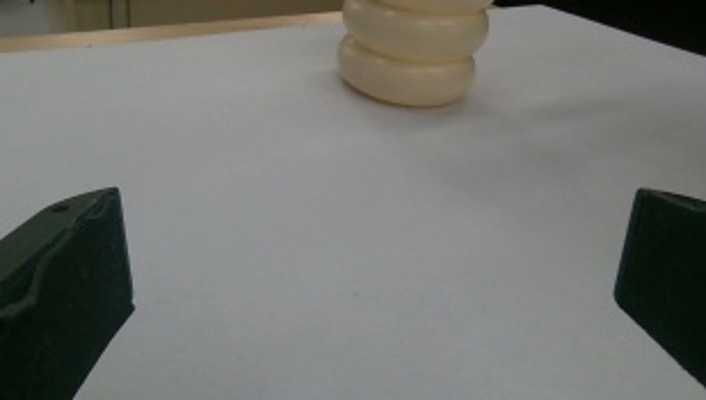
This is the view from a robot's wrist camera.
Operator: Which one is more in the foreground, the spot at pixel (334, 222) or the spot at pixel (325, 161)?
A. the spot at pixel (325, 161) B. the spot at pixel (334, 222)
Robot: B
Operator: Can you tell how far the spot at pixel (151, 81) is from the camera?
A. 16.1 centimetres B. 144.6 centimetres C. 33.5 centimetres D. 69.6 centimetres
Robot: C
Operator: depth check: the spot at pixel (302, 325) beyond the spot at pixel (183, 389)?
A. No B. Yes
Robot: B
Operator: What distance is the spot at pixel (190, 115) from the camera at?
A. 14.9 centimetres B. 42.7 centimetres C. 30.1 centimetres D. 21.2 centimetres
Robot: C
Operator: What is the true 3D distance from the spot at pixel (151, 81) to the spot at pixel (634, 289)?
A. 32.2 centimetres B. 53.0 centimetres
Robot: A
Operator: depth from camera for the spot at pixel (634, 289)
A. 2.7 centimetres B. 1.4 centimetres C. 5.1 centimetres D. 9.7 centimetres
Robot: D
